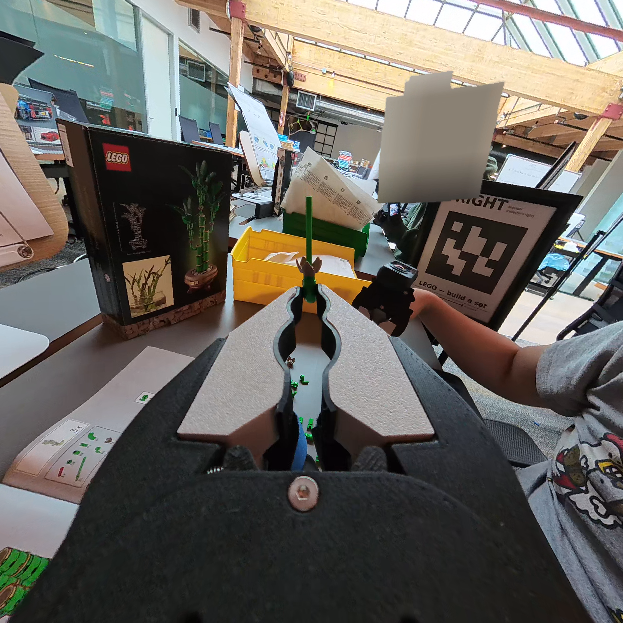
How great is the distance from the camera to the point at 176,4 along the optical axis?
492.0cm

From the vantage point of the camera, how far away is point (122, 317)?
1.189ft

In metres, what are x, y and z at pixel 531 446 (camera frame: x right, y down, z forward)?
(0.443, 0.272, 0.526)

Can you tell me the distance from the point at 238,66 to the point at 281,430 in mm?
6953

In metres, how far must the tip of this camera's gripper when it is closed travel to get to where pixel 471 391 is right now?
1.868

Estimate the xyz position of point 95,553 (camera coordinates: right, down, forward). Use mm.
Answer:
(-38, 42, 46)

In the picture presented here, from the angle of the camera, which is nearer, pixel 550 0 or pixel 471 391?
pixel 471 391

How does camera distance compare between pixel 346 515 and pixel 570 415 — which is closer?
pixel 346 515

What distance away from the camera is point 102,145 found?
267 millimetres

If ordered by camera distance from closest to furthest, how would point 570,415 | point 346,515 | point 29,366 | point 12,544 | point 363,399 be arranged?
point 346,515
point 363,399
point 12,544
point 29,366
point 570,415

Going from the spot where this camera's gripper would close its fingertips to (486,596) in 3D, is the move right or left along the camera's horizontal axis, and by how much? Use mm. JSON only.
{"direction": "right", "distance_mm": 26}

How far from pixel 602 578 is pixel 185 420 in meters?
0.416

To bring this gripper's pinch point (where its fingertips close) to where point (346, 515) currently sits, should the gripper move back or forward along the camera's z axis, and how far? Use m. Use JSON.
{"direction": "back", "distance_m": 0.106}

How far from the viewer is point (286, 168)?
1079mm

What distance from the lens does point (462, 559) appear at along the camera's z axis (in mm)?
42

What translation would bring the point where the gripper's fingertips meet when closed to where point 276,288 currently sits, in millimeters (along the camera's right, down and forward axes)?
(-69, -32, 372)

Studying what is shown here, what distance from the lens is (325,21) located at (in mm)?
4606

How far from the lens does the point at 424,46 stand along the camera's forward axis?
14.875ft

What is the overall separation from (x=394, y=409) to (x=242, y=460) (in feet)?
0.131

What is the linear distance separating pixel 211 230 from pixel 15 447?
0.334 meters

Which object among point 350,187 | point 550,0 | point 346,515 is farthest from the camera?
point 550,0

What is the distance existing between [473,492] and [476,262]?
648mm

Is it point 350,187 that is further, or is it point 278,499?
point 350,187

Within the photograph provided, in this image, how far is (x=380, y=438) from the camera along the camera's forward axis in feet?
0.208

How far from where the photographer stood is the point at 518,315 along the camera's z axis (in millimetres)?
2908

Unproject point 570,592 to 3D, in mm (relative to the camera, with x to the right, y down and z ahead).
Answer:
(42, 45, 42)

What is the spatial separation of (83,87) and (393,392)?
19.421 ft
